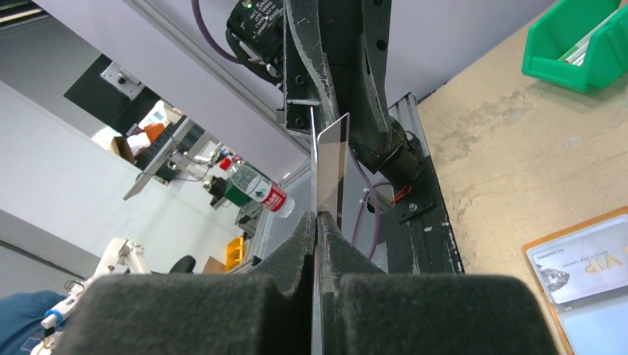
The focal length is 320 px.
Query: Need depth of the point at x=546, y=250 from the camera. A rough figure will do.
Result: about 13 in
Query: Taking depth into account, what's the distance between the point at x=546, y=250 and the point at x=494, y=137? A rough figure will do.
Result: about 9 in
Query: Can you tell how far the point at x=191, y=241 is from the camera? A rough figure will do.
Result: about 113 in
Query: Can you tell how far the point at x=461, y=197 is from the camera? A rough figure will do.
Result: about 19 in
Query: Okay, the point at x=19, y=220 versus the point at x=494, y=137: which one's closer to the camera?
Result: the point at x=494, y=137
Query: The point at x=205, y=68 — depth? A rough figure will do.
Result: about 30 in
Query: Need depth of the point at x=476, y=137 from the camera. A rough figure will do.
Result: about 21 in
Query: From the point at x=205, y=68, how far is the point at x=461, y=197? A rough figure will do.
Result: about 25 in
